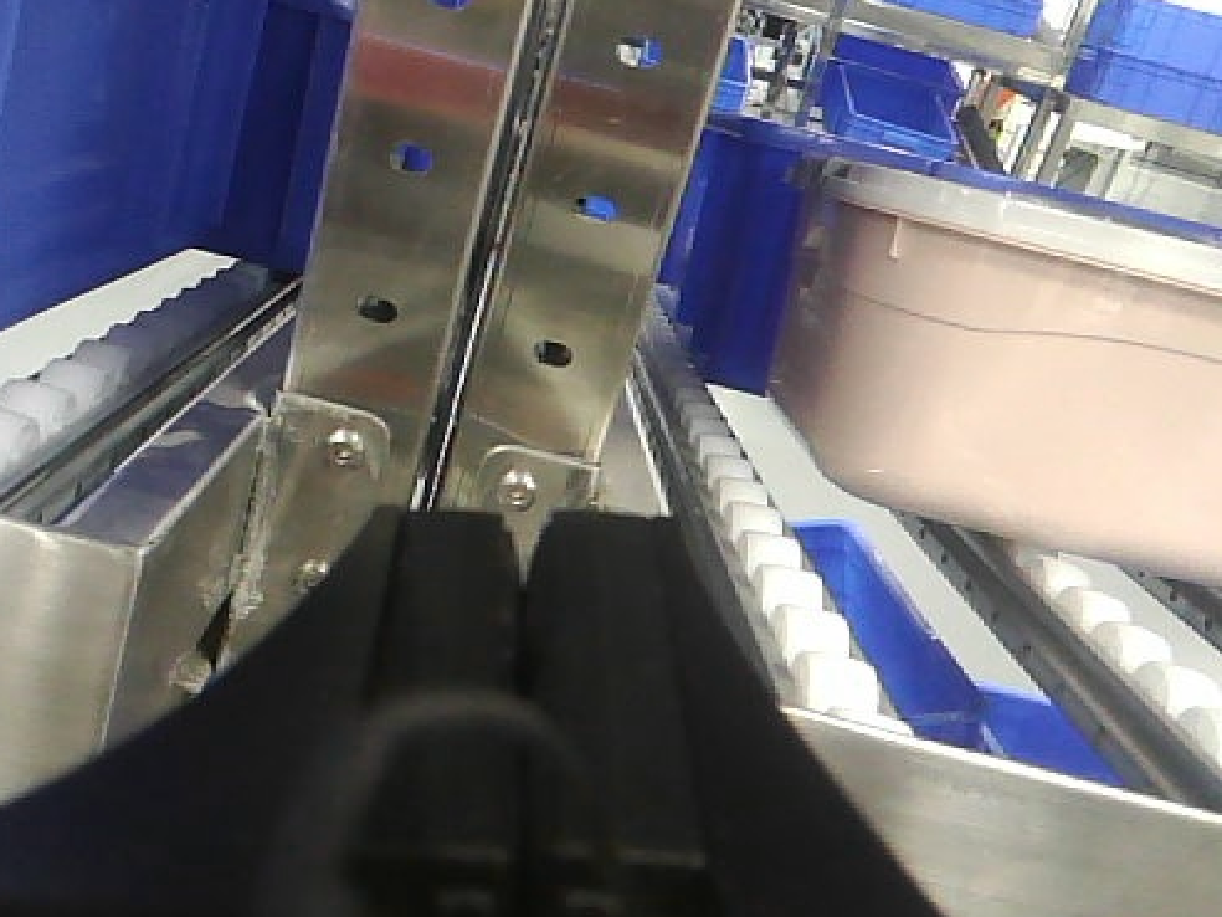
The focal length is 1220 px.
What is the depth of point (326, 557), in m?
0.40
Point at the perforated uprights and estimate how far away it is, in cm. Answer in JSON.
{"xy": [478, 167], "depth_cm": 36.9}
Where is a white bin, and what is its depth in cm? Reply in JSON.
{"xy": [1071, 366], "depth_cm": 53.2}
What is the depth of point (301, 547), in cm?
39.5
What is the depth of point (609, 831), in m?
0.07
